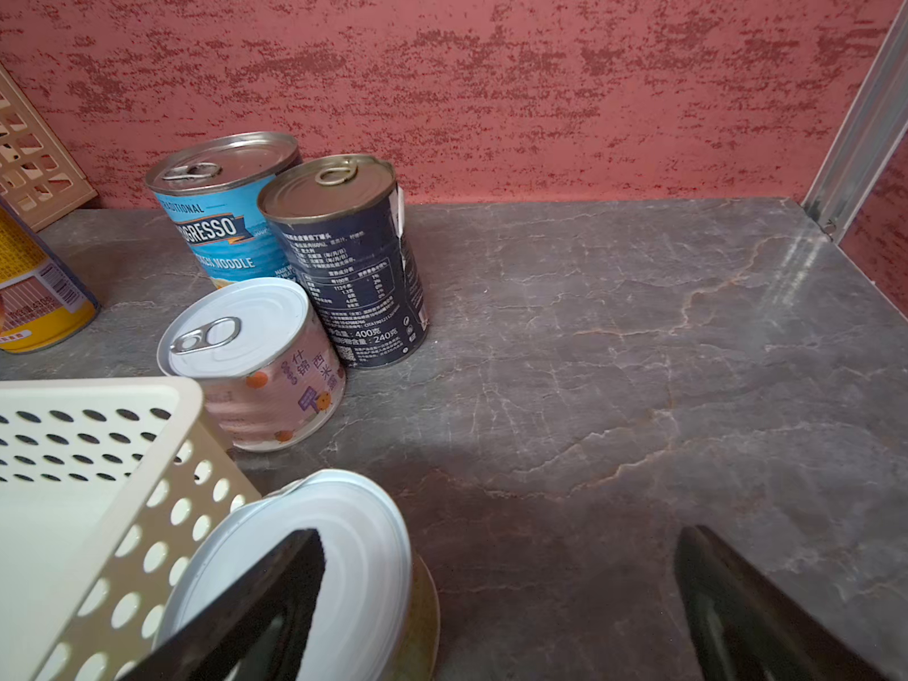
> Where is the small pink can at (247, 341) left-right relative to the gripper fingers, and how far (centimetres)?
12.9 centimetres to the left
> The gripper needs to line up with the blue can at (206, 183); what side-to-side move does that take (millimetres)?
166 millimetres to the left
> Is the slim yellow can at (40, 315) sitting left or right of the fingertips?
left
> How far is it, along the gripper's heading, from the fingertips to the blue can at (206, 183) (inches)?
approximately 6.6 inches
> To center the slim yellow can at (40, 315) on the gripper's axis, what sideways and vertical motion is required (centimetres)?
34.7 centimetres to the left, 3.0 centimetres down
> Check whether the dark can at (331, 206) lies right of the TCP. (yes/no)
no
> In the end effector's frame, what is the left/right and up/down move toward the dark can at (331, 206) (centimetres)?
8.4 centimetres to the left, 5.5 centimetres up
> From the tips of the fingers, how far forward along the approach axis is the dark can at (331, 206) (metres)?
approximately 0.138 metres
